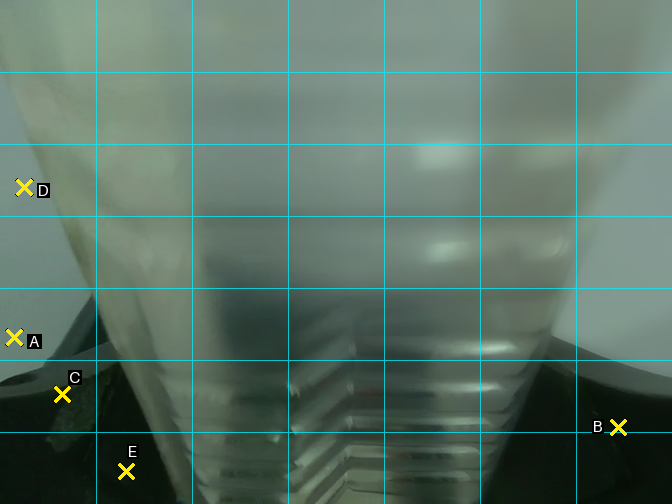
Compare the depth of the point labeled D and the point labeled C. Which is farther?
point labeled D
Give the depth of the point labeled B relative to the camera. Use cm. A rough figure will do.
6
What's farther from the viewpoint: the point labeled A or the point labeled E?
point labeled A
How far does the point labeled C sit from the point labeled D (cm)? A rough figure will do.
29
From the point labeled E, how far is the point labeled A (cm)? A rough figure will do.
37
